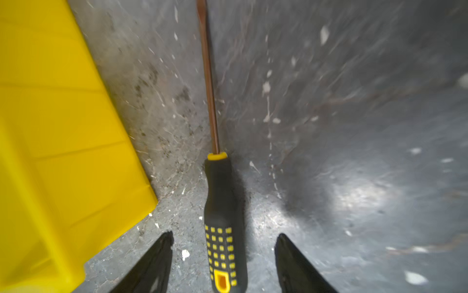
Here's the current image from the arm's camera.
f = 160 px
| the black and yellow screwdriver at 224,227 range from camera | 0.102 meters. |
